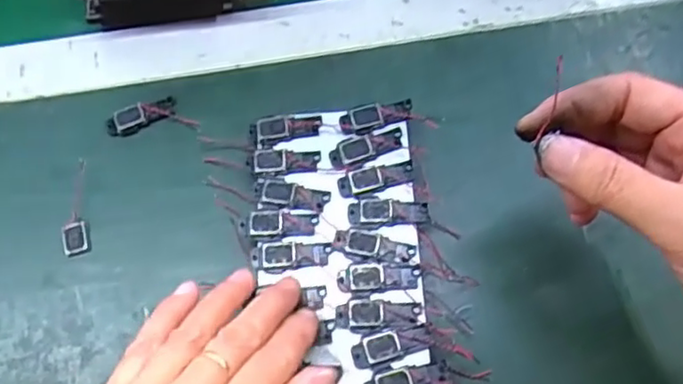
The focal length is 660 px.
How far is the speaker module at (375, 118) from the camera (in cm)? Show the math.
Edge pixels: (339, 127), (412, 104)
Actual size ≈ 4.1 cm
Apparent size = sqrt((412 - 339)^2 + (127 - 104)^2) = 77 px
Distance from the camera = focal length * actual size / apparent size = 660 * 4.1 / 77 = 35.1 cm
